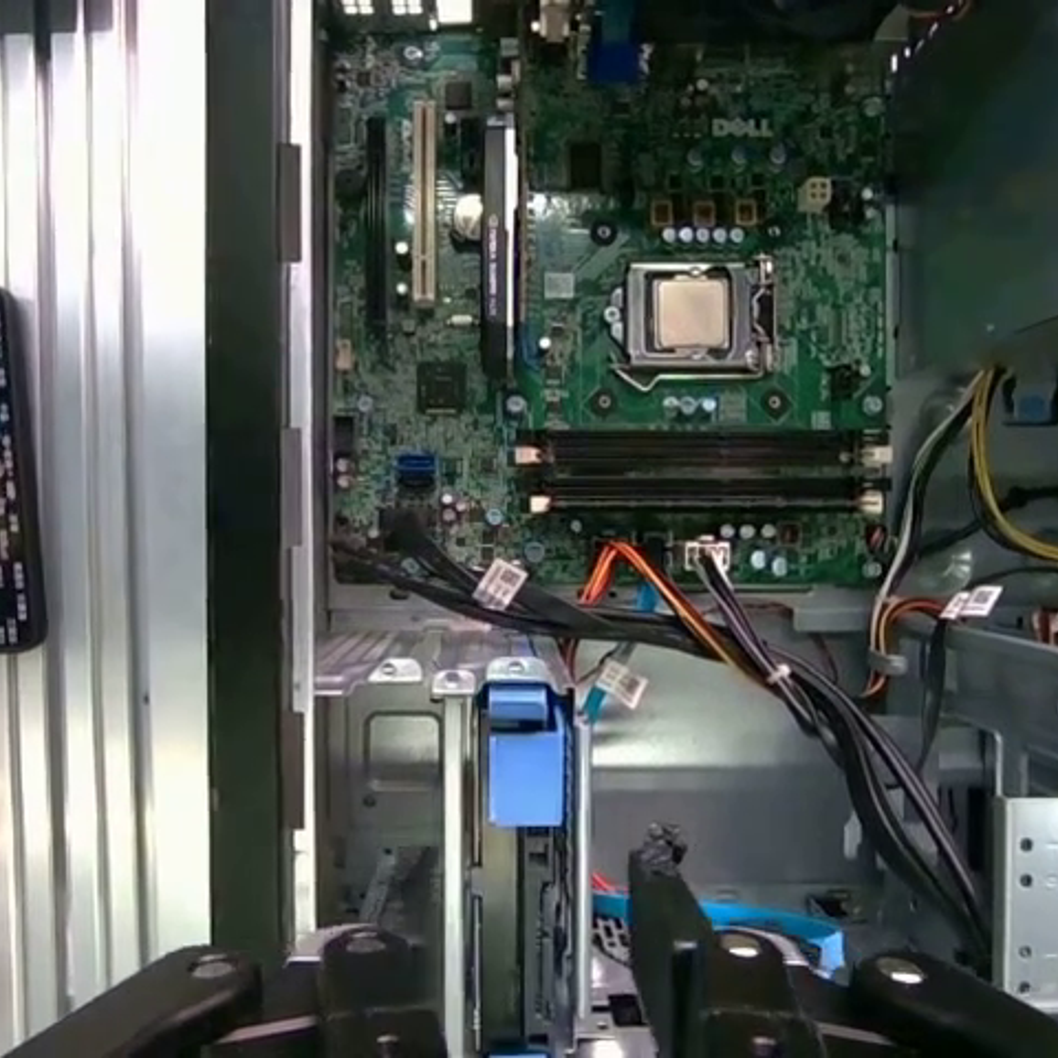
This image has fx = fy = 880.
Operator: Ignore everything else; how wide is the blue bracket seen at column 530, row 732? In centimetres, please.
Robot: 2.2
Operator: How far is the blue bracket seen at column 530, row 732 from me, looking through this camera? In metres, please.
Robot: 0.246
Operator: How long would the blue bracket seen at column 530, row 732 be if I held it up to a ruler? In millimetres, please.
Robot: 40
